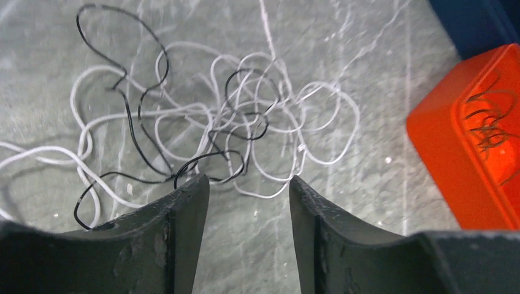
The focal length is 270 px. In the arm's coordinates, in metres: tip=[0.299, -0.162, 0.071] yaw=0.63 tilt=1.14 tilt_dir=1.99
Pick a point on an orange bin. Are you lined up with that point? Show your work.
Orange bin: pixel (463, 122)
Where the gripper would land, going straight down: (217, 186)
Gap right in the picture ~ 0.226 m
Gap up in the picture ~ 0.068 m
Picture right, in the arm's axes = (cos(yaw), sin(yaw)) = (cos(0.63), sin(0.63)) = (0.808, 0.589)
Picture up, in the arm's axes = (-sin(yaw), cos(yaw)) = (-0.589, 0.808)
Move = gap right * picture right + gap up * picture up = 0.226 * (0.808, 0.589) + 0.068 * (-0.589, 0.808) = (0.143, 0.188) m
New position = tip + move = (0.299, -0.162) + (0.143, 0.188) = (0.442, 0.026) m
Length of the move = sqrt(0.143**2 + 0.188**2) = 0.236 m
Lined up (within 0.02 m)? 0.236 >= 0.02, so no
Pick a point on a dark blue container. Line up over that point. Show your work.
Dark blue container: pixel (481, 21)
Where the gripper would land, going straight down: (217, 186)
Gap right in the picture ~ 0.324 m
Gap up in the picture ~ 0.222 m
Picture right, in the arm's axes = (cos(yaw), sin(yaw)) = (cos(0.63), sin(0.63)) = (0.808, 0.589)
Picture up, in the arm's axes = (-sin(yaw), cos(yaw)) = (-0.589, 0.808)
Move = gap right * picture right + gap up * picture up = 0.324 * (0.808, 0.589) + 0.222 * (-0.589, 0.808) = (0.131, 0.370) m
New position = tip + move = (0.299, -0.162) + (0.131, 0.370) = (0.430, 0.208) m
Length of the move = sqrt(0.131**2 + 0.370**2) = 0.393 m
Lined up before the move (within 0.02 m)? 0.393 >= 0.02, so no
